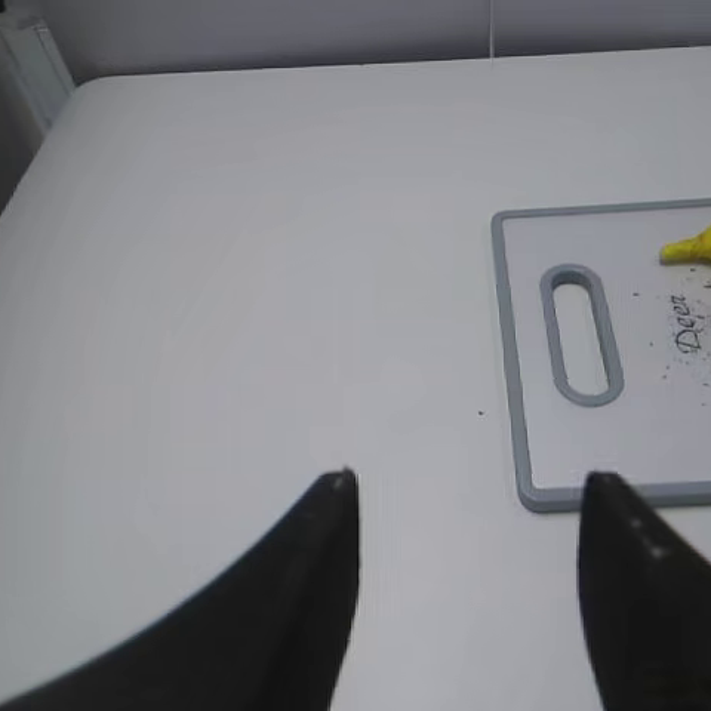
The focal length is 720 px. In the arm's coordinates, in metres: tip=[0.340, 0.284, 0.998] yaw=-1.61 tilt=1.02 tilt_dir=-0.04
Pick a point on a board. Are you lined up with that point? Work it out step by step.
Board: at (519, 431)
Spot straight below the gripper: below the picture
Offset right in the picture ≈ 0.033 m
Offset up in the picture ≈ 0.158 m
Picture right, in the arm's axes = (cos(yaw), sin(yaw)) = (cos(-1.61), sin(-1.61)) = (-0.039, -0.999)
Picture up, in the arm's axes = (-sin(yaw), cos(yaw)) = (0.999, -0.039)
Move = offset right × picture right + offset up × picture up = 0.033 × (-0.039, -0.999) + 0.158 × (0.999, -0.039) = (0.157, -0.039) m
Goal = tip + move = (0.340, 0.284) + (0.157, -0.039) = (0.497, 0.245) m
Length of the move = √(0.157² + (-0.039)²) = 0.162 m
Lined up (within 0.02 m)? 0.162 ≥ 0.02, so no
